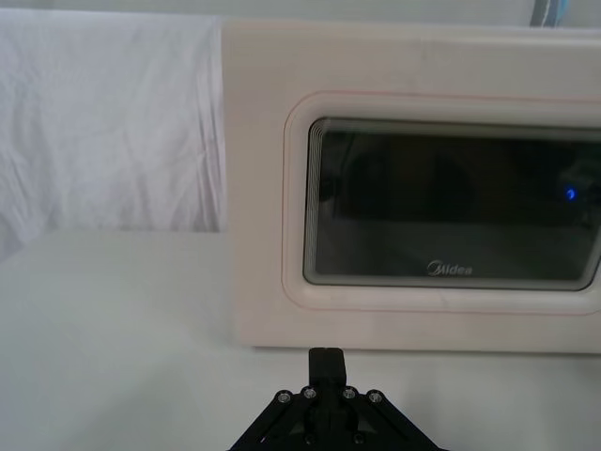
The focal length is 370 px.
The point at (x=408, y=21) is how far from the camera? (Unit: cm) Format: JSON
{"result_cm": 72.8}
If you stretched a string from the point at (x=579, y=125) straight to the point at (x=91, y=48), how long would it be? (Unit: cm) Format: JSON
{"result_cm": 60.0}
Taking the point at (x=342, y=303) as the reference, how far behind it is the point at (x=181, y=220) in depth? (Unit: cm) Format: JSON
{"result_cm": 34.5}
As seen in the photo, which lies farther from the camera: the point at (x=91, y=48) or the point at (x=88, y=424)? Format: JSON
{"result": "point at (x=91, y=48)"}
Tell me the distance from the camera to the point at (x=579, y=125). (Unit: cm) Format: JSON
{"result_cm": 23.8}
